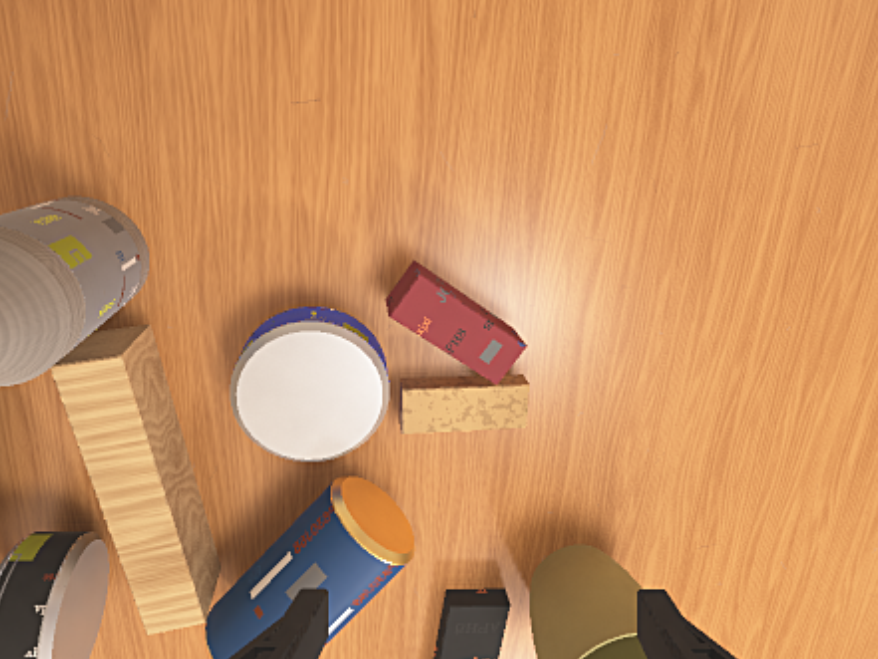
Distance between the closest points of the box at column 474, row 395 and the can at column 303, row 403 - 0.8 centimeters
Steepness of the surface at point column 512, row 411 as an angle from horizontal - 0°
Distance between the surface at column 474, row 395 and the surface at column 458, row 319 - 5.9 centimeters
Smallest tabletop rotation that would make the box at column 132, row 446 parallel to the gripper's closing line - 86°
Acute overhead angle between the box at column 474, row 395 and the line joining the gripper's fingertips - 3°
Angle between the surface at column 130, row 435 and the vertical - 90°
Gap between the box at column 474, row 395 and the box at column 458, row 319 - 0.8 centimeters
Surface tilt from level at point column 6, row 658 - 17°
